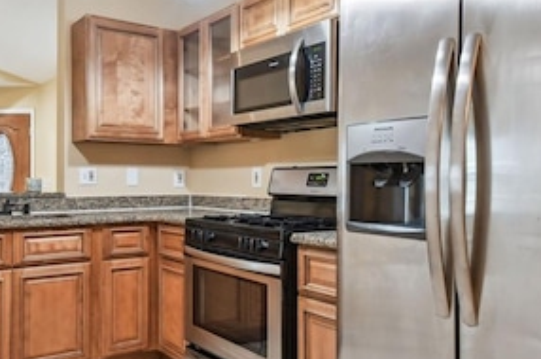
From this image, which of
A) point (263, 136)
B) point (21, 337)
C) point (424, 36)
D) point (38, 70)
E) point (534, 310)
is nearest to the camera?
point (534, 310)

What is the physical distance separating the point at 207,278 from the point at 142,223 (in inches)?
25.9

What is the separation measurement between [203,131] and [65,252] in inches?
43.3

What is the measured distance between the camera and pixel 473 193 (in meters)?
1.22

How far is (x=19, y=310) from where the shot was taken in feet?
7.99

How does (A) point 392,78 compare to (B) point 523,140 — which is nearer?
(B) point 523,140

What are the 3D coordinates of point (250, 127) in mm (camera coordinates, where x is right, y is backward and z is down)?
(-137, -2772, -290)

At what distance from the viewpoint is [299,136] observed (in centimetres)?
286

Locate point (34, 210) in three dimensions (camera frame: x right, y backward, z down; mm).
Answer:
(-1527, -2988, 201)

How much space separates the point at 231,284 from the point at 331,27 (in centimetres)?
123

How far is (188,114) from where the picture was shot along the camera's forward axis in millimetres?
3254

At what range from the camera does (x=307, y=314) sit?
197cm

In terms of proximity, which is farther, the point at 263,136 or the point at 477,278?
the point at 263,136

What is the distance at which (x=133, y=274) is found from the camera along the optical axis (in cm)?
284

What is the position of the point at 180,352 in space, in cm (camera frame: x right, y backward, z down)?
(-53, -275, 98)

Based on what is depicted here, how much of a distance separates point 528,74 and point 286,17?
1.60 metres

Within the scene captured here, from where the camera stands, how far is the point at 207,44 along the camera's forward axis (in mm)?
3033

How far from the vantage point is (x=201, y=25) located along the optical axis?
121 inches

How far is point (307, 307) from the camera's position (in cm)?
197

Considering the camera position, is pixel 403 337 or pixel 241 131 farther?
pixel 241 131

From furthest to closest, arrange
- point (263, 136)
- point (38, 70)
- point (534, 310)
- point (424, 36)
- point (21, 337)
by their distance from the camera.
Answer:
point (38, 70) > point (263, 136) > point (21, 337) > point (424, 36) > point (534, 310)

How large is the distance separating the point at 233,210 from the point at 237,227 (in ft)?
3.52

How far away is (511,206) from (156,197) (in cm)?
272
